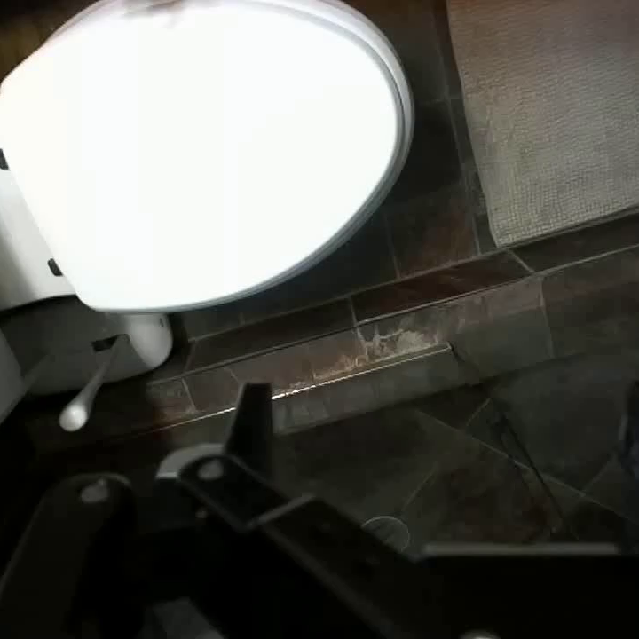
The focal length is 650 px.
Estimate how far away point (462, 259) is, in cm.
122.0
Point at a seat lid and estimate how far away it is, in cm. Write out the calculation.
Location: (199, 116)
Edge pixels: (36, 221), (371, 48)
Size in pixels = √((371 − 36)² + (221 − 48)²) = 377 px
True size ≈ 42.6 cm
Distance = focal length × true size ÷ size in pixels = 650 × 42.6 ÷ 377 = 73.4 cm
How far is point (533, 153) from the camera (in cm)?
116.1
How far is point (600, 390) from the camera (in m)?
1.187
